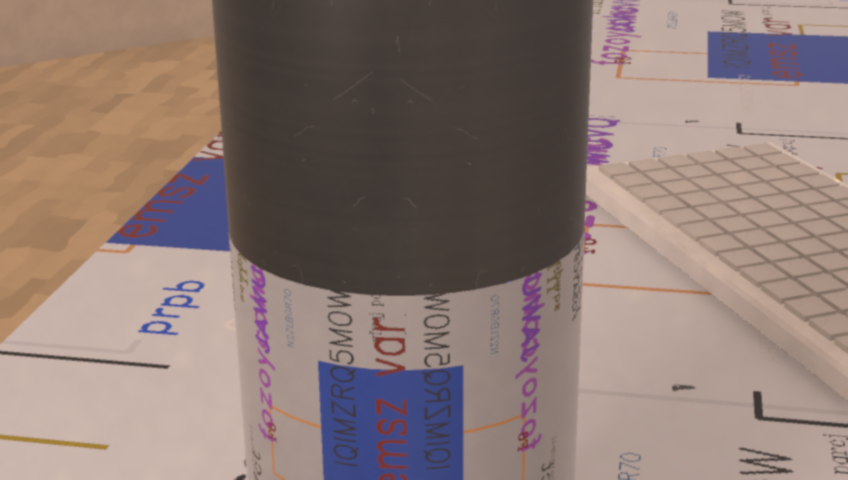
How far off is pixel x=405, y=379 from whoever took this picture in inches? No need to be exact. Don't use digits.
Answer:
twelve inches
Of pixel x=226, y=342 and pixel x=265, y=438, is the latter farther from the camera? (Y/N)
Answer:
N
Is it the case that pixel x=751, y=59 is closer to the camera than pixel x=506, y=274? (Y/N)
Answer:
N
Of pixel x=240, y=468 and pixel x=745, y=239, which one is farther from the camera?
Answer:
pixel x=745, y=239
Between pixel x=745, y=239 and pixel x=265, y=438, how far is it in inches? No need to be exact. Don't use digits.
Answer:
sixteen inches
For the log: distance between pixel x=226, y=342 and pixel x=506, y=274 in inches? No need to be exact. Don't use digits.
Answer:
thirteen inches
